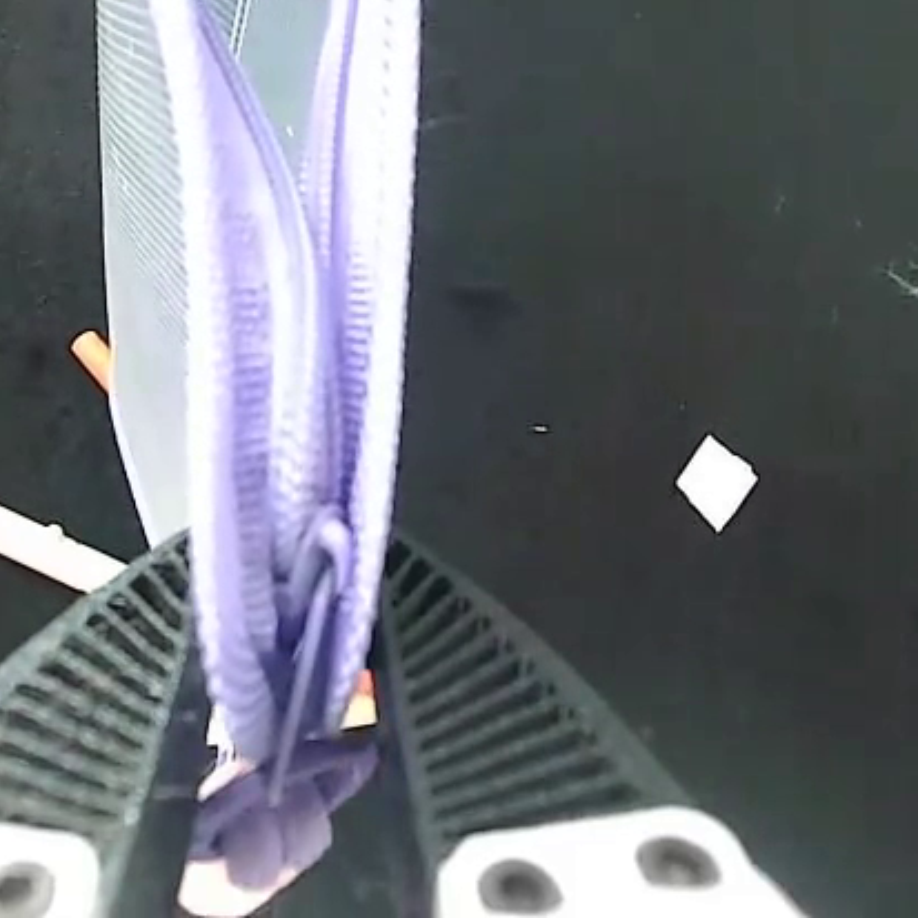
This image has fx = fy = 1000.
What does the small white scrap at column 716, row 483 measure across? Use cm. 2.0cm.
